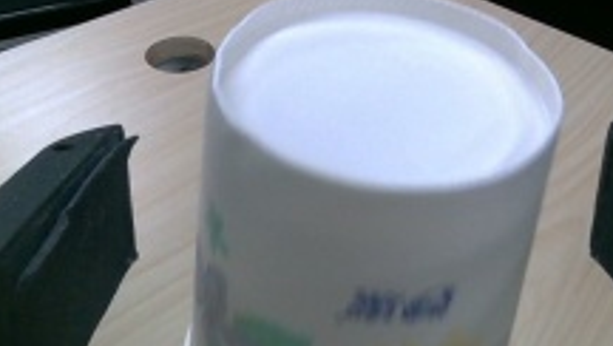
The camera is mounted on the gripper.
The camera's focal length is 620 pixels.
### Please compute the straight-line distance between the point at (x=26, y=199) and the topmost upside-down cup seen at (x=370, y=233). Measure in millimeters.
As the crow flies, the point at (x=26, y=199) to the topmost upside-down cup seen at (x=370, y=233) is 43 millimeters.

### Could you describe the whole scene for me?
The camera looks down at a light wood-grain tabletop with a round hole in it near the top left. A pale object with blurry blue lettering and patches of green takes up the middle of the view. Dark gripper fingers reach in from the left and right edges, and the far corners of the picture are dark.

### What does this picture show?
A white paper-like cup with blurry printing on its side stands upside down on a wood-grain surface, with dark gripper jaws on either side.

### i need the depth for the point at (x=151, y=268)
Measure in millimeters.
By my estimate, the point at (x=151, y=268) is 297 millimeters from the camera.

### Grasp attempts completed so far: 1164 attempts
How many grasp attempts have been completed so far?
1164 attempts

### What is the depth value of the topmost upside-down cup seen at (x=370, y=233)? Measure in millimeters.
From the viewpoint of this photo, the topmost upside-down cup seen at (x=370, y=233) is 83 millimeters away.

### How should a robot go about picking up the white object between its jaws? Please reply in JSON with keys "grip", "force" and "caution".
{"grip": "close the jaws on opposite sides of the wall", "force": "gentle", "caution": "the wall looks thin and could be crushed by a hard squeeze"}

